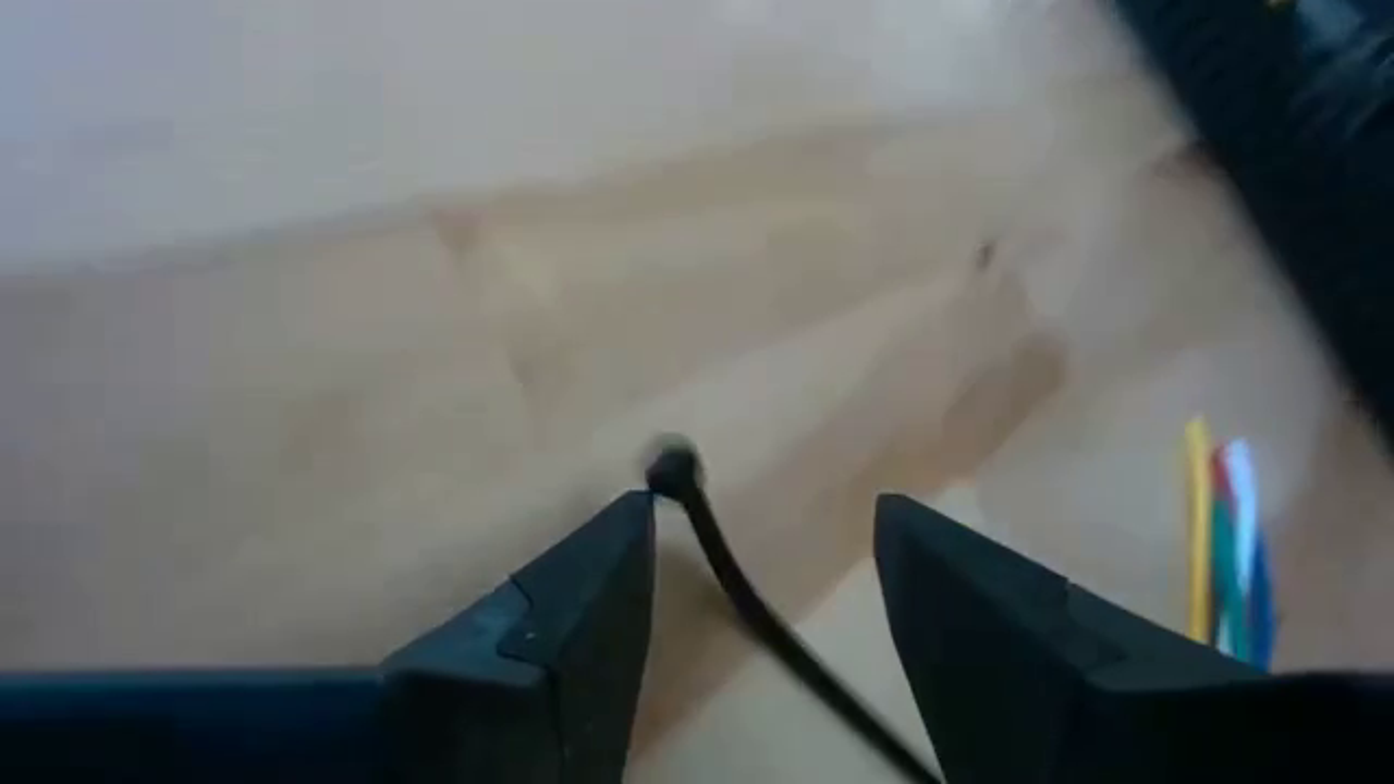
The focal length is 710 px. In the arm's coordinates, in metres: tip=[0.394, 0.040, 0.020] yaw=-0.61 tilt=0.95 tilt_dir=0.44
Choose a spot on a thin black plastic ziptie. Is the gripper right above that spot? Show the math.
Thin black plastic ziptie: pixel (676, 469)
Where the gripper would land: (700, 543)
Error right in the image ≈ -0.006 m
Error up in the image ≈ 0.013 m
Image right, in the arm's axes = (cos(yaw), sin(yaw)) = (cos(-0.61), sin(-0.61)) = (0.820, -0.573)
Image up, in the arm's axes = (-sin(yaw), cos(yaw)) = (0.573, 0.820)
Move = error right · image right + error up · image up = -0.006 · (0.820, -0.573) + 0.013 · (0.573, 0.820) = (0.003, 0.014) m
Target = tip + move = (0.394, 0.040) + (0.003, 0.014) = (0.397, 0.054) m
Distance to move = √(0.003² + 0.014²) = 0.014 m
Lined up (within 0.02 m)? 0.014 < 0.02, so yes
